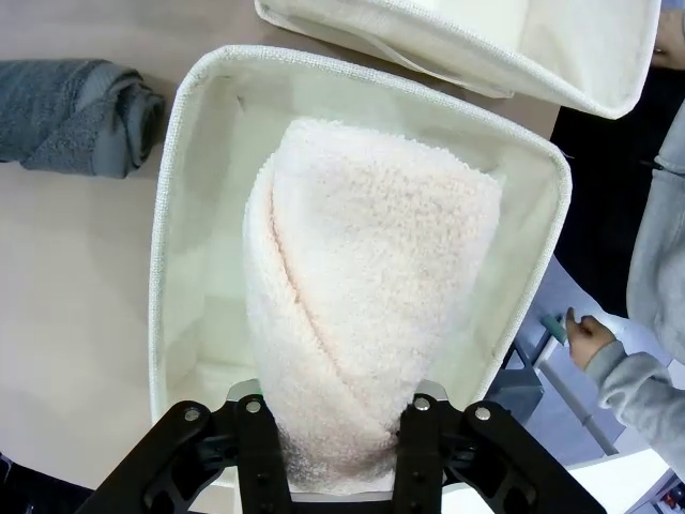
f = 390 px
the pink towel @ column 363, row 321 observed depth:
0.098 meters
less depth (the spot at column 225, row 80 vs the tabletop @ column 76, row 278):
The spot at column 225, row 80
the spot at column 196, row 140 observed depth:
0.183 meters
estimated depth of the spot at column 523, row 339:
1.571 meters
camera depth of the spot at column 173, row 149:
0.159 meters
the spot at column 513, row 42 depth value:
0.267 meters
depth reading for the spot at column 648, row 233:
0.355 meters
